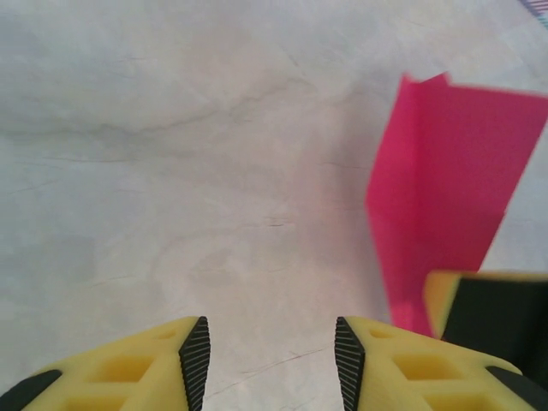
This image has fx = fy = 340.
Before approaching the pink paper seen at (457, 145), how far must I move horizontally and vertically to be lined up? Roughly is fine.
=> Right by 0.11 m, up by 0.02 m
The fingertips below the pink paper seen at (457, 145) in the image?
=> Yes
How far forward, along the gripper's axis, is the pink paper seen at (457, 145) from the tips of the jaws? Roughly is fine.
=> 0.13 m
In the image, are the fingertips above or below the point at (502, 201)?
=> Below
